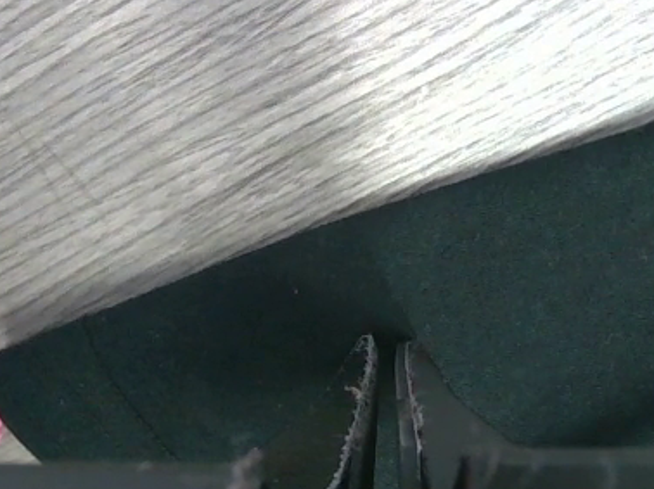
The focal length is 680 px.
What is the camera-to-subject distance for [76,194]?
0.140m

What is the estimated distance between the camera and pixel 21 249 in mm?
144

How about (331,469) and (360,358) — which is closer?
(331,469)

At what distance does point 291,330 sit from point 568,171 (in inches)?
2.65

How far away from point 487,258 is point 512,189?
0.016 metres

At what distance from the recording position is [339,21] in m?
0.130

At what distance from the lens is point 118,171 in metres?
0.139

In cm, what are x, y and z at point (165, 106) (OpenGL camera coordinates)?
(-3.0, 2.6, -13.5)

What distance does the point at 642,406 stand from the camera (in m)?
0.151

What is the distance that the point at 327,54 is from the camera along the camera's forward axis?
0.432ft

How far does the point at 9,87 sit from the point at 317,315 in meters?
0.073

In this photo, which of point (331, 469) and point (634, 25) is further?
point (634, 25)

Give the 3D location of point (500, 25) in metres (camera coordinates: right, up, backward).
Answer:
(0.034, 0.042, -0.130)

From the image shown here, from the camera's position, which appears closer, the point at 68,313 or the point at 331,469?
the point at 331,469

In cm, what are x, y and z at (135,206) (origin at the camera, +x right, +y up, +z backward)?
(-3.8, 0.7, -14.1)

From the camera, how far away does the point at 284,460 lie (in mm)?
83

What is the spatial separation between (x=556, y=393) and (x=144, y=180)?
0.101 m

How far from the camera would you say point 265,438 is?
157mm

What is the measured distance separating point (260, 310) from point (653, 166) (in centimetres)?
8.8

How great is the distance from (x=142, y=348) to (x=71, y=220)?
30 mm

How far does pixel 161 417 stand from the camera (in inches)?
6.08
